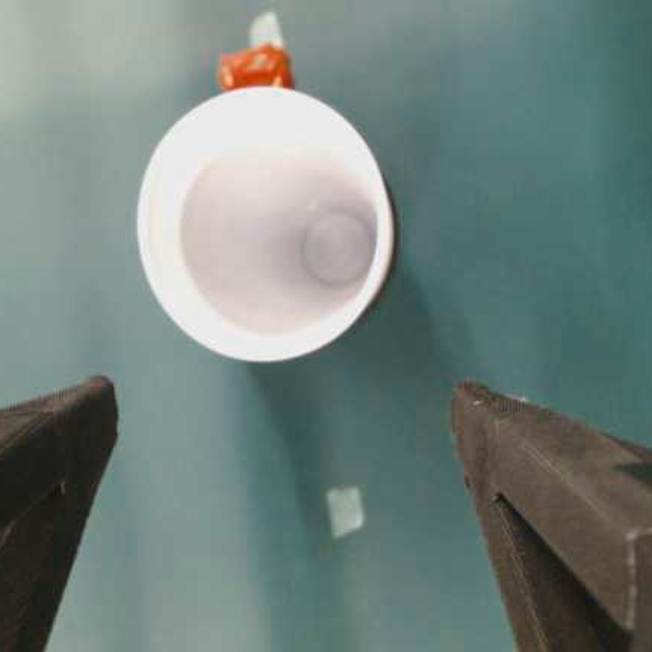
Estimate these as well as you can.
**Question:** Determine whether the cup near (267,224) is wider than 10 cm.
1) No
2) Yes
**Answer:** 1

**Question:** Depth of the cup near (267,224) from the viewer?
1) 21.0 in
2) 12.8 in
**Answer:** 2

